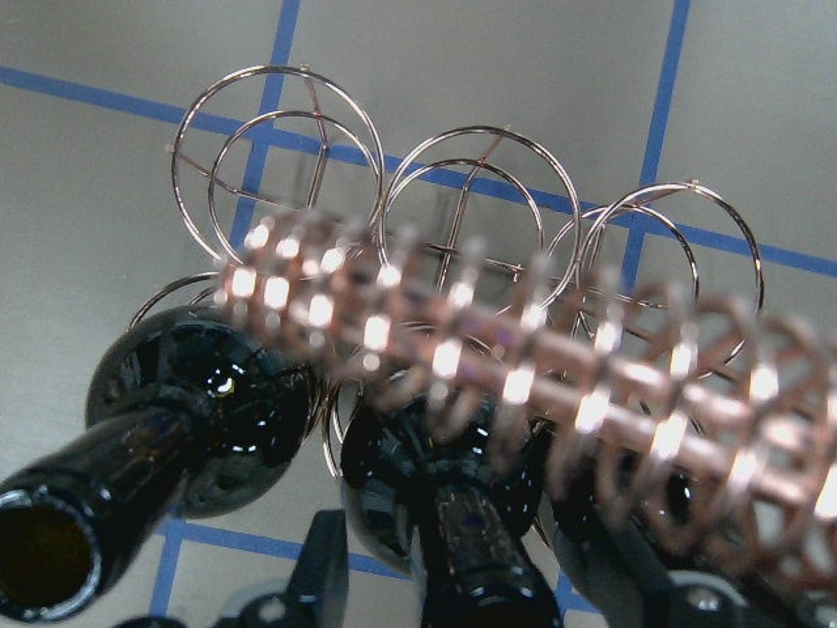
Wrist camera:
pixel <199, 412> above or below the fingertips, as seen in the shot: above
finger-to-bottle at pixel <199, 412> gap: 0.079 m
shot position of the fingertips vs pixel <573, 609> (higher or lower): higher
